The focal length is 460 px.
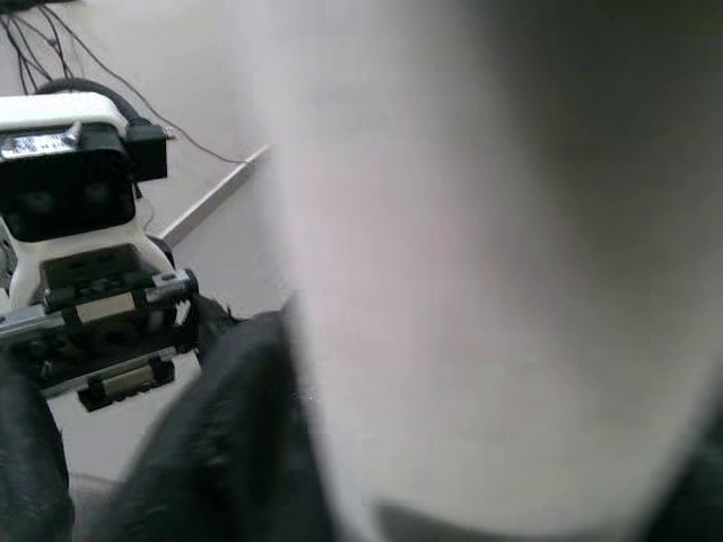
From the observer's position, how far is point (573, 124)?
0.036 meters

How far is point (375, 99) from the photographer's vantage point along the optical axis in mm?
42

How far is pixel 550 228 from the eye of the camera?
0.133ft

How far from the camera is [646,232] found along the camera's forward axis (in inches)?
1.49

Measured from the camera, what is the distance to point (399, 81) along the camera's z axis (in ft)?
0.130

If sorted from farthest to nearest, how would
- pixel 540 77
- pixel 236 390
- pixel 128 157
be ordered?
pixel 128 157 > pixel 236 390 > pixel 540 77

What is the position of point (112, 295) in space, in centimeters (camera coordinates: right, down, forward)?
(-8.8, 1.1, 16.2)

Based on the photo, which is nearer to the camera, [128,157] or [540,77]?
[540,77]

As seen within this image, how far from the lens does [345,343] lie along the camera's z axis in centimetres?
5.1

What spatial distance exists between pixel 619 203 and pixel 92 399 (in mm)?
187

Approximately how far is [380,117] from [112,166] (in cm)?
14.2

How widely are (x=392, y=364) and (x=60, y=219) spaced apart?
15.6 centimetres

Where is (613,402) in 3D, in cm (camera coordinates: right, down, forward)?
(2.8, 1.5, 5.0)

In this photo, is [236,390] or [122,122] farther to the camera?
[122,122]

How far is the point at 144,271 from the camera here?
0.172m

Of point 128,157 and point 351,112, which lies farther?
point 128,157

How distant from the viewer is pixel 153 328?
181mm

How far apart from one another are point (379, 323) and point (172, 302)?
14.9 centimetres

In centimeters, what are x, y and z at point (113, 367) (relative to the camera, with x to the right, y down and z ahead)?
(-9.4, 3.9, 17.3)

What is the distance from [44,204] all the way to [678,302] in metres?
0.176

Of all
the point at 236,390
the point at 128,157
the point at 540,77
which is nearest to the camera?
the point at 540,77

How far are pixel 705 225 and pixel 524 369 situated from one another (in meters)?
0.021

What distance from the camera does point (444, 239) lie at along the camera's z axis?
4.2 centimetres
